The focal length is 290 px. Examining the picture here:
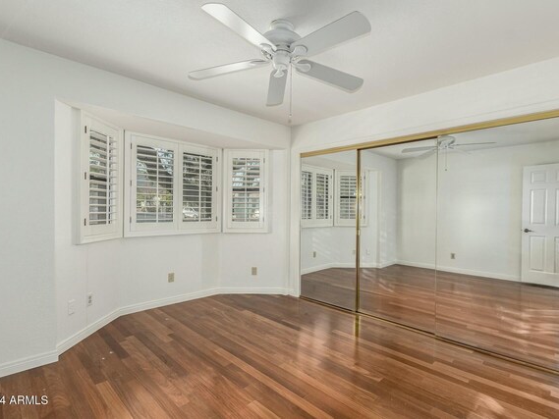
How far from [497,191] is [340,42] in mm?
2198

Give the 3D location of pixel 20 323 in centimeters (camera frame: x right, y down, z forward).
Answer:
(-201, 89, 234)

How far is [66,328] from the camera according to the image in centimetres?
266

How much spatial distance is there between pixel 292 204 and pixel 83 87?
2.75 m

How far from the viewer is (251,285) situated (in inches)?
171

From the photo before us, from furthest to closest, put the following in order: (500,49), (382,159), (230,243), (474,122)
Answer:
(230,243), (382,159), (474,122), (500,49)

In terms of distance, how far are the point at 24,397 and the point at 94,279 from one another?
1222mm

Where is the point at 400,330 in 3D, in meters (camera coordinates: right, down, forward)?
(1.30, 1.30, 3.03)

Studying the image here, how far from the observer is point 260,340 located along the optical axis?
2.78 metres

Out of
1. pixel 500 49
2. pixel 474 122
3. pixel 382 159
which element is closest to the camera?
pixel 500 49

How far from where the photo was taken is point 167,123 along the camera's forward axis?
3165 mm

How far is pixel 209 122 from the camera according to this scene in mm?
3503

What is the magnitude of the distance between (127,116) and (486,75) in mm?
3428

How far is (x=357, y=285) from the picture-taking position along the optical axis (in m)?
3.74

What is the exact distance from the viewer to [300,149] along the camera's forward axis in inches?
167

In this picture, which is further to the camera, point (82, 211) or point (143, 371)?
point (82, 211)

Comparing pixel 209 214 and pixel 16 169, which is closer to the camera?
pixel 16 169

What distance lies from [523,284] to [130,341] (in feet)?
12.1

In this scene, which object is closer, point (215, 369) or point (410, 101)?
point (215, 369)

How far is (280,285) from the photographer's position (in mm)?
4347

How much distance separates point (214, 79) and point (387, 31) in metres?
1.63

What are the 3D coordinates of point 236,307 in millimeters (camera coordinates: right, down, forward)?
(-543, 1254, 3708)

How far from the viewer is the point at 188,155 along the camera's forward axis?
397 centimetres
